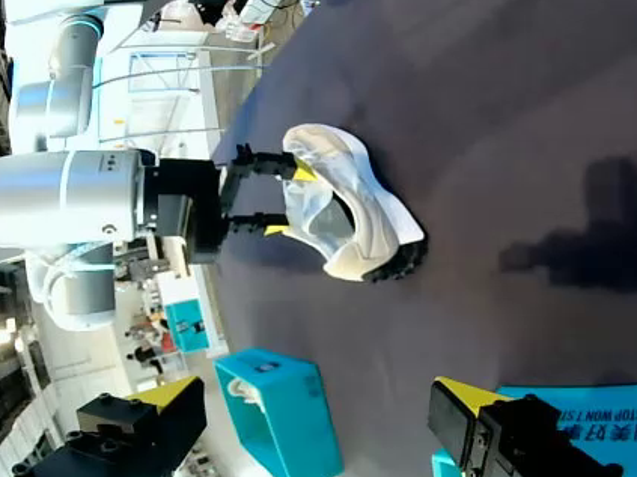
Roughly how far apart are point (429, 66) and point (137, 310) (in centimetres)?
750.7

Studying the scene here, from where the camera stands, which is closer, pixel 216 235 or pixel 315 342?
pixel 216 235

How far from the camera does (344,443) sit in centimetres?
58.9

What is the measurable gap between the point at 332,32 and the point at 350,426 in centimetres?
73.4

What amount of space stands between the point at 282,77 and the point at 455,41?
1.278 feet

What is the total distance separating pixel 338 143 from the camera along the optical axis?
1.424 ft

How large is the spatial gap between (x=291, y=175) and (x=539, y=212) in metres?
0.267

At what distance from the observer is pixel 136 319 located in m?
6.224

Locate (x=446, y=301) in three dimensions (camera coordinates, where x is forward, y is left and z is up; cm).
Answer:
(36.2, -15.7, -7.5)

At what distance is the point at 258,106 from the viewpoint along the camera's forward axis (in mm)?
685

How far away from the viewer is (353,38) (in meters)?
0.418

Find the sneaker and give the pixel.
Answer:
(359, 203)

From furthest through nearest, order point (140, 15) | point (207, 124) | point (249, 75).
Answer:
1. point (207, 124)
2. point (249, 75)
3. point (140, 15)

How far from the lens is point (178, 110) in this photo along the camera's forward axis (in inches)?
147.62

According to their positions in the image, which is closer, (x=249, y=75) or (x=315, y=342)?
(x=315, y=342)

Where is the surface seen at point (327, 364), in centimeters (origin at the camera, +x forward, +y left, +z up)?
(59.7, -1.8, -25.0)

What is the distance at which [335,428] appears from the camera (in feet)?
2.001

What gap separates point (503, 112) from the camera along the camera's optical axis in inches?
10.56
